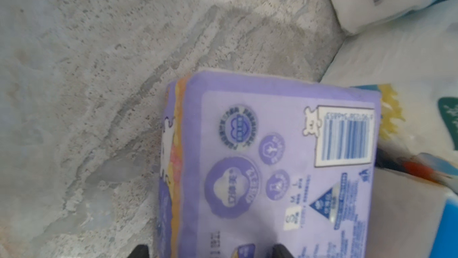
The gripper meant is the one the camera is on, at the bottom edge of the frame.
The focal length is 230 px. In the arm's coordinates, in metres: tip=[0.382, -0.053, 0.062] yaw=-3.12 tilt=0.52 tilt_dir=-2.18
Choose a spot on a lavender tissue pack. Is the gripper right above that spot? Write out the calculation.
Lavender tissue pack: at (268, 144)
Spot straight below the gripper: (211, 253)
Gap right in the picture ≈ 0.017 m
Gap up in the picture ≈ 0.044 m
Picture right, in the arm's axes = (cos(yaw), sin(yaw)) = (cos(-3.12), sin(-3.12)) = (-1.000, -0.022)
Picture up, in the arm's axes = (-sin(yaw), cos(yaw)) = (0.022, -1.000)
Move = gap right × picture right + gap up × picture up = 0.017 × (-1.000, -0.022) + 0.044 × (0.022, -1.000) = (-0.016, -0.044) m
New position = tip + move = (0.382, -0.053) + (-0.016, -0.044) = (0.366, -0.097) m
Length of the move = √((-0.016)² + (-0.044)²) = 0.047 m
Lined up (within 0.02 m)? 0.047 ≥ 0.02, so no
